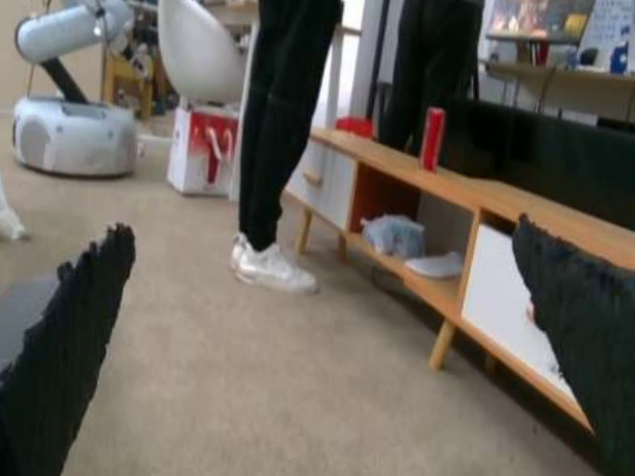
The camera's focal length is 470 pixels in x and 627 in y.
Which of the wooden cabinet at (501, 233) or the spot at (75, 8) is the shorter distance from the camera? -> the wooden cabinet at (501, 233)
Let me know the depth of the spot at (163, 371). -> 101.1 cm
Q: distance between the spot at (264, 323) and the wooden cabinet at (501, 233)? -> 63.8 cm
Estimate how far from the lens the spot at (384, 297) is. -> 164.1 cm
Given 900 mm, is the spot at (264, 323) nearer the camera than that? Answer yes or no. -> no
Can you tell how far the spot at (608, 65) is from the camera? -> 216.9 cm
